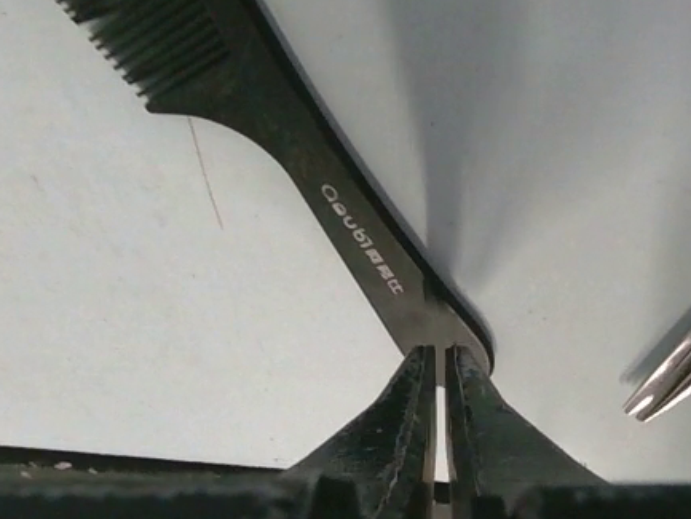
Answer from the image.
**Depth estimate for the surface at 8,75, please. Use cm. No need to be exact. Tell me briefly.**
Roughly 15 cm.

**Estimate the distance from the camera to the surface at 522,395. Use cm. No need to be exact. Answer in a sentence.**
That's 17 cm.

**Tell me the distance from the viewpoint to the surface at 398,178. Use cm. No need to be exact. Tell me briefly.**
Around 14 cm.

**If I'm looking through this camera, how far away is the surface at 169,227 in cm? No need to be exact. Tell me briefly.**
Looks like 16 cm.

**If I'm looking through this camera, how far away is the surface at 505,238 in cm? No need to be exact. Tell me briefly.**
About 14 cm.

**Tell me whether the surface at 139,182 is closer to the camera than the surface at 305,436. Answer yes or no.**
yes

**In the actual world, the surface at 8,75 is how far from the surface at 169,227 in cm? No need to be exact. Tell me briefly.**
Close to 4 cm.

